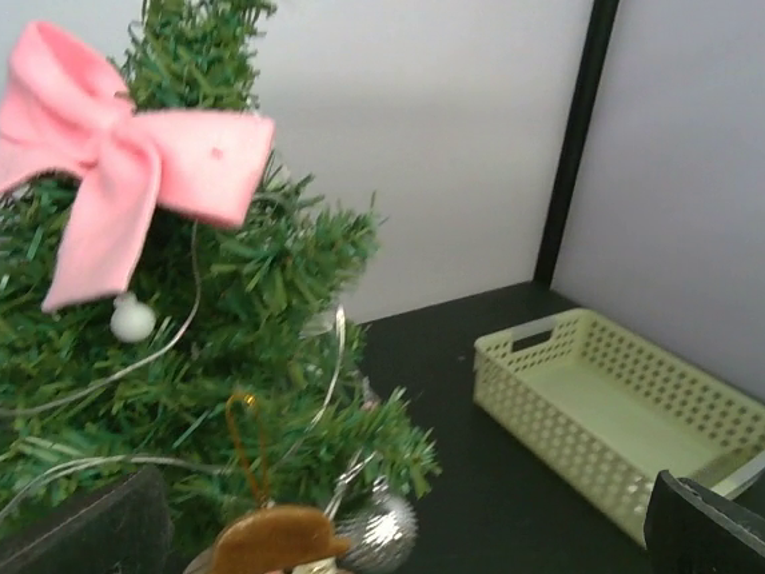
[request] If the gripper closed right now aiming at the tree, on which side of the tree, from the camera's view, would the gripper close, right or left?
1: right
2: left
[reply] 1
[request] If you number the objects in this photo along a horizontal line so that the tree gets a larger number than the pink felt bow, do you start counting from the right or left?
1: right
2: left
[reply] 2
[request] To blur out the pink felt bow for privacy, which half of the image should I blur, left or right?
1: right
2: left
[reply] 2
